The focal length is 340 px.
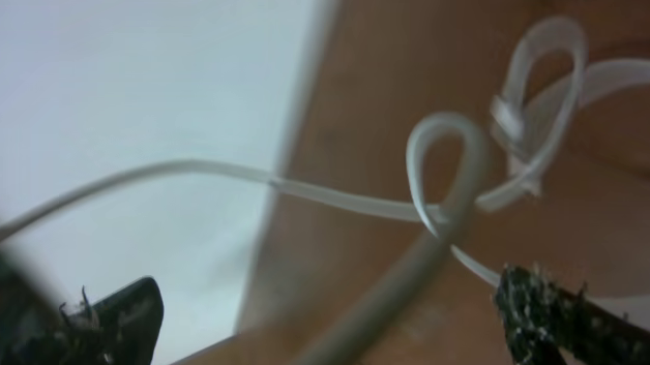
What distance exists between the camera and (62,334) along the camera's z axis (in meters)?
0.063

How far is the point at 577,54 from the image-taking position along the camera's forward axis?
189 millimetres

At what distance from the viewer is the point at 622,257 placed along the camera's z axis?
0.192 meters

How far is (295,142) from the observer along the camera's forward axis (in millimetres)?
503

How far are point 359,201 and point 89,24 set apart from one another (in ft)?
1.008

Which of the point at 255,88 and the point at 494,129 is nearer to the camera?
the point at 494,129

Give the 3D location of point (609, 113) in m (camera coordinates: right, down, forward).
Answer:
(0.154, -0.038, 0.182)

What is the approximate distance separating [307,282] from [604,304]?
1.426 feet

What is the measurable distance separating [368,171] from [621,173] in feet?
0.720

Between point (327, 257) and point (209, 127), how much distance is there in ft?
0.810

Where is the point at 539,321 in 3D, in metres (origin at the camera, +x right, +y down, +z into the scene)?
(0.050, 0.032, 0.078)

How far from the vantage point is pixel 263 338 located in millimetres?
913

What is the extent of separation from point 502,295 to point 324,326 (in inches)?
20.12

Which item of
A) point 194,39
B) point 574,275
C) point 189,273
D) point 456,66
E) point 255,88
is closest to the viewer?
point 574,275

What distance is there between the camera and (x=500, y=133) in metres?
0.236

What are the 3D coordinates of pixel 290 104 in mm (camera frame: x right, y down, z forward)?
(-47, -106, 458)

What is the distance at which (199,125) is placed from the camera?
16.13 inches

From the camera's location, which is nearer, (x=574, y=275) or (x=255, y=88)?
(x=574, y=275)

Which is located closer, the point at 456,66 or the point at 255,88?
the point at 456,66

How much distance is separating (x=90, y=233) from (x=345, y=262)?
36.0cm

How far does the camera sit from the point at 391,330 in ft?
1.305

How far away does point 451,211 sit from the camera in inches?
11.23

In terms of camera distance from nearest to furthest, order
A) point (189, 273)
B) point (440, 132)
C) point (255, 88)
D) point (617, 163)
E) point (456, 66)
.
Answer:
point (617, 163), point (456, 66), point (440, 132), point (255, 88), point (189, 273)
